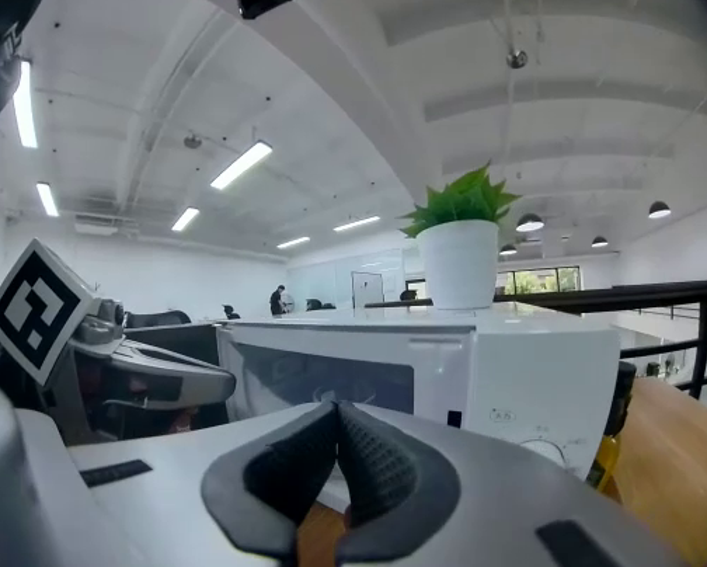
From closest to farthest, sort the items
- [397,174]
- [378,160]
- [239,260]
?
[397,174], [378,160], [239,260]

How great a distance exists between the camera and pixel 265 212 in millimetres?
5217

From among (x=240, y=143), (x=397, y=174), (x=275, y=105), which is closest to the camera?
(x=397, y=174)

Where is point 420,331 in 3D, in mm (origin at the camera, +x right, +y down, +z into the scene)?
(48, 34, 148)

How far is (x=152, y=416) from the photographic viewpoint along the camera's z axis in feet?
0.36

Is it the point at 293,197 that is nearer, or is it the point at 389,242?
the point at 293,197

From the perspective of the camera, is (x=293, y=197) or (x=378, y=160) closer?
(x=378, y=160)

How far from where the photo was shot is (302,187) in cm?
447.2

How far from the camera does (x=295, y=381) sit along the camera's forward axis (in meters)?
0.44

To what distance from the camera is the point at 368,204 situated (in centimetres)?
539.6

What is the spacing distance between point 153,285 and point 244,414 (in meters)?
6.15

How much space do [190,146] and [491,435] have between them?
313.2cm

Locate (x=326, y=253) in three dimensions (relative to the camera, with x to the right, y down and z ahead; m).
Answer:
(-0.827, -0.926, 6.422)

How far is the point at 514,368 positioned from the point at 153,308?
6.43 meters

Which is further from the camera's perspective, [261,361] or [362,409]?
[261,361]

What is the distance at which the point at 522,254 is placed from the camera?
542.7 cm

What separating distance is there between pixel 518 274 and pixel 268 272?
24.854ft

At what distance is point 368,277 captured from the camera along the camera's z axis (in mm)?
5579

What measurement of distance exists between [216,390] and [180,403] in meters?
0.03

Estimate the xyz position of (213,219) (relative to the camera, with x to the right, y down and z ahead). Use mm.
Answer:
(-3772, -1800, 5021)

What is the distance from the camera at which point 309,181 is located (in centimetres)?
429.7

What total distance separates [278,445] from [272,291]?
6.79m

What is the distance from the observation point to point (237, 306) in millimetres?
5603
